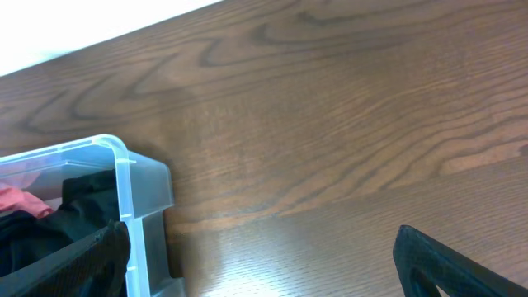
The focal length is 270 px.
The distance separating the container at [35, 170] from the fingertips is 0.36 m.
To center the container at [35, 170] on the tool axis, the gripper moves 0.28 m left and 0.09 m down.
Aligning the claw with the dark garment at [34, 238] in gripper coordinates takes 0.28 m left and 0.16 m down.
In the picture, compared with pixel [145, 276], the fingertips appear higher.
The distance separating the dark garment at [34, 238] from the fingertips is 0.36 m.
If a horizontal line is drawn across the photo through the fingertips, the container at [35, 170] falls above it.
